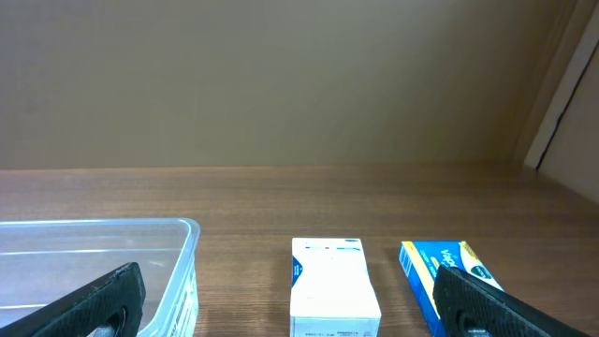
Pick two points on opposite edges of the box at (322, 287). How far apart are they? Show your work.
Physical span ≈ 7.6 cm
Edges: (292, 287), (372, 287)
Span in pixels = 372 - 292 = 80 px
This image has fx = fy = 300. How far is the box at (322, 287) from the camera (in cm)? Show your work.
Distance from the camera = focal length × physical span / span in pixels = 300 × 7.6 / 80 = 28.5 cm
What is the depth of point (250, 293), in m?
0.33
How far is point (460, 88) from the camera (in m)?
0.60
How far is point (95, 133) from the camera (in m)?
0.59
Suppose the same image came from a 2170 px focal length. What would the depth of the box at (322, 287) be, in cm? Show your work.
Distance from the camera = focal length × physical span / span in pixels = 2170 × 7.6 / 80 = 206.2 cm
